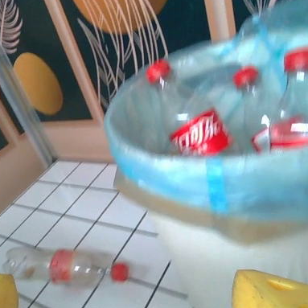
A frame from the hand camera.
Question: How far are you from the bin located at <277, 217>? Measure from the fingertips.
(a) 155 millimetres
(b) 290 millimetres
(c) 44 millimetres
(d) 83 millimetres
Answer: (a)

